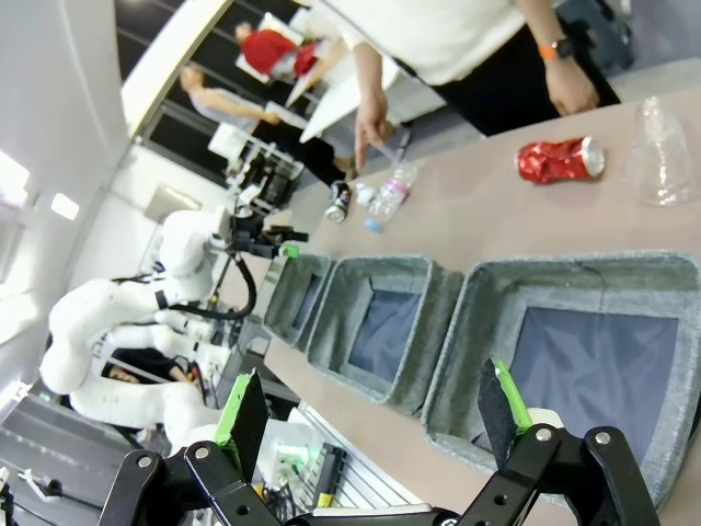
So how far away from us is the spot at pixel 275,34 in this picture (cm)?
437.1
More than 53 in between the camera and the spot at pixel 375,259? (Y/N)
N.
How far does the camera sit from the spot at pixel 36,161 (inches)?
100.6
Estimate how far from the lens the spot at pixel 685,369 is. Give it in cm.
26.2
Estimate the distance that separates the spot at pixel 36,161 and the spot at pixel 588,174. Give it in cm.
370.9
